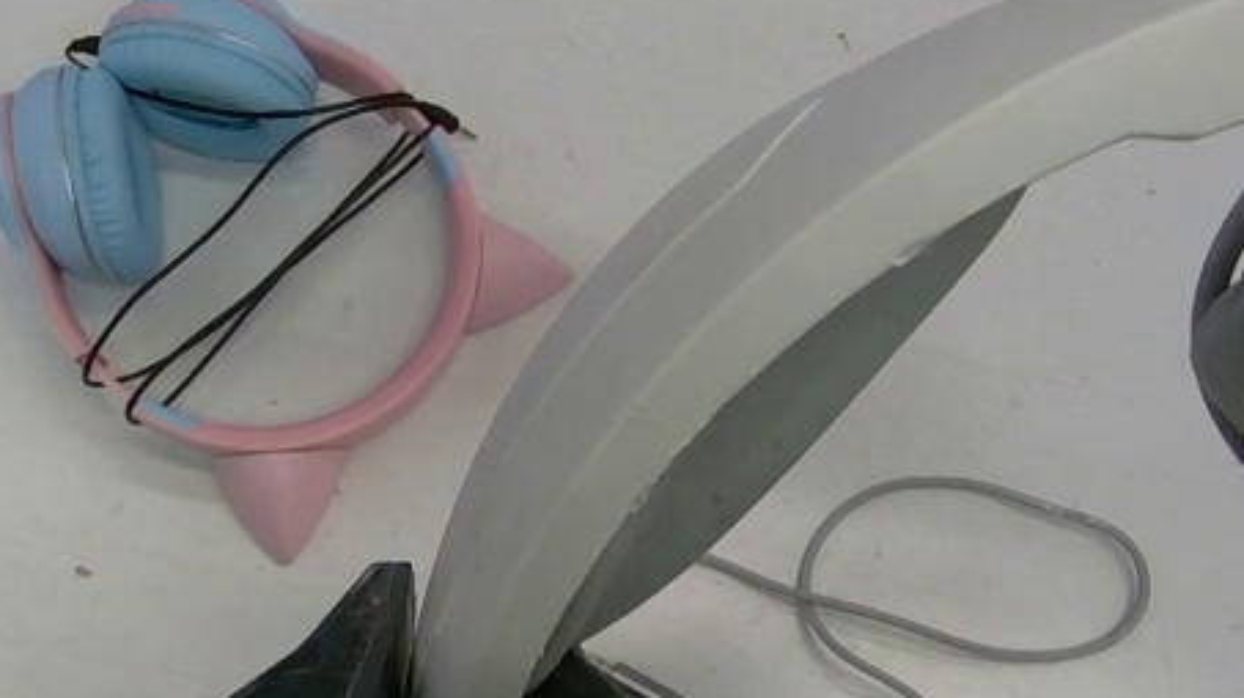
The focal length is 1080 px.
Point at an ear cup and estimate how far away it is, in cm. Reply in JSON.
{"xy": [70, 169], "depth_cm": 39.7}
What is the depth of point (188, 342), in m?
0.45
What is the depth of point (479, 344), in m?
0.46
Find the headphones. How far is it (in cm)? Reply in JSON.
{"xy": [210, 72], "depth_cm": 41.6}
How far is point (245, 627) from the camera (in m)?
0.43
